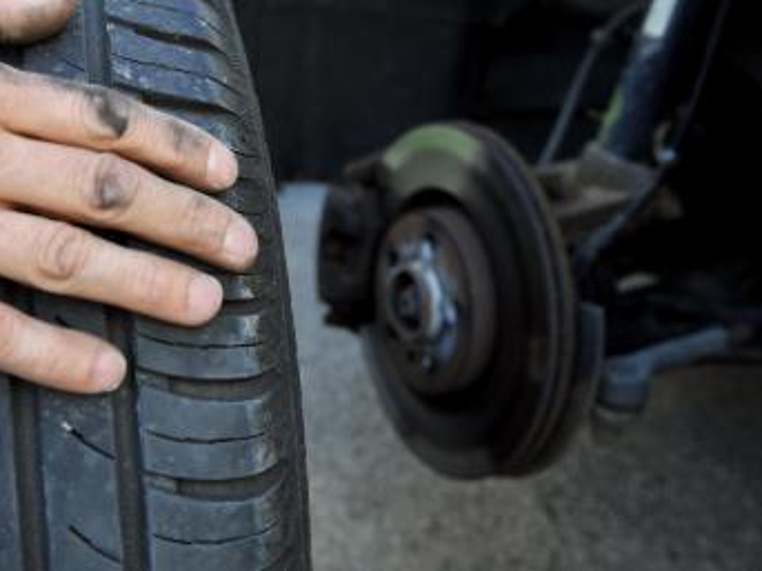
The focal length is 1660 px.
Measure longest side of the brake rotor. Tell me briefly.
I'd guess 0.9 ft.
